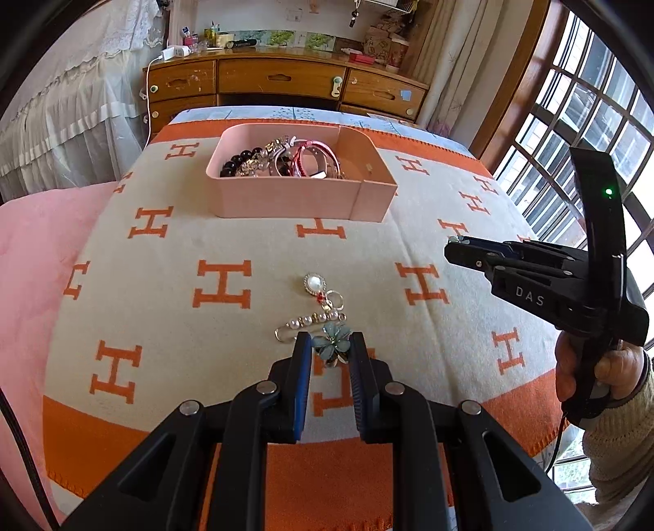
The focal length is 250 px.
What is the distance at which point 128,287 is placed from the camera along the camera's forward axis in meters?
0.166

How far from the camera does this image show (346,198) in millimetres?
226

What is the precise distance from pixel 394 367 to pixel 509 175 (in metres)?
1.023

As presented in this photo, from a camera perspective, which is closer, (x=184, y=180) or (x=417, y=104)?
(x=184, y=180)

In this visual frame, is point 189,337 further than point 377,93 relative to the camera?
No

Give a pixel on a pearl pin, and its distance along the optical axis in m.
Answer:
(308, 321), 0.179 m

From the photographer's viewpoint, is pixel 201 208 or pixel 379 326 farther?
pixel 201 208

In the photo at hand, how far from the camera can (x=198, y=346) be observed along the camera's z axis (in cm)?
15.6

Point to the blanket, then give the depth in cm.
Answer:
(163, 310), 16.3 cm

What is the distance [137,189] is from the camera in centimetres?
22.8

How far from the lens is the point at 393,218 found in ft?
0.872

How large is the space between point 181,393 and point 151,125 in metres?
1.198

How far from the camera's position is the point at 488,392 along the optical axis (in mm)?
169

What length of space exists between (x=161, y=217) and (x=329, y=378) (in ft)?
0.720

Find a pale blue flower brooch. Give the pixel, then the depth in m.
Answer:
[332,345], 0.133 m

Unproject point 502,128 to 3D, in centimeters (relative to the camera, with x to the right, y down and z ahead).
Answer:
(64.0, -53.9, 61.9)

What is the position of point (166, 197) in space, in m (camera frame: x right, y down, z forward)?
(-0.176, -0.089, 0.228)

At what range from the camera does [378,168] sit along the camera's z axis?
25.2 centimetres

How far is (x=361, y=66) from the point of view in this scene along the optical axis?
2.256 feet

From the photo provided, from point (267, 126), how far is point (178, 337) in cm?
25.6
